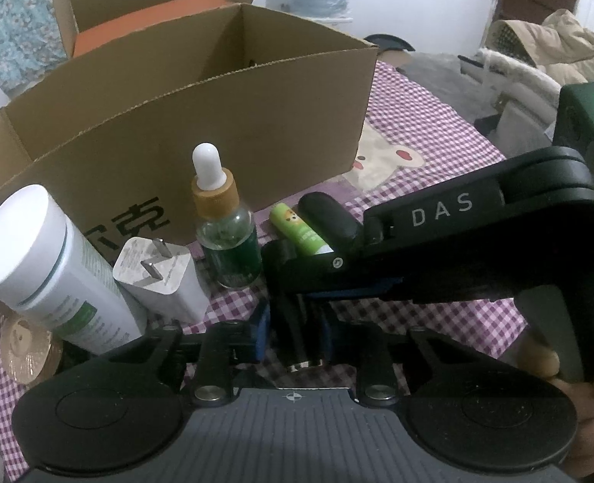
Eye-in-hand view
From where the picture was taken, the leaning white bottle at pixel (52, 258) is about 78 millimeters away.
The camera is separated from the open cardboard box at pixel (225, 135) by 139 millimeters.
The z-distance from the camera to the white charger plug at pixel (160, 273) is 123 millimeters.
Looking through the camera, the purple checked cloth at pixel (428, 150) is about 258 millimeters away.
